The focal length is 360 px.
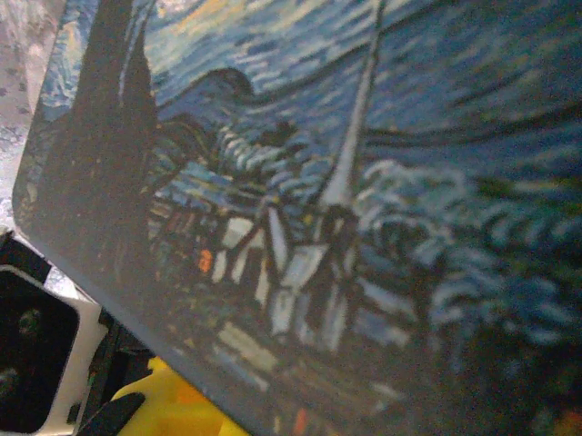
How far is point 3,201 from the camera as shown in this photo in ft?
1.661

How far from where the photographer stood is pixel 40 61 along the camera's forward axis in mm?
385

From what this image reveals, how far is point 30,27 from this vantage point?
0.372 m
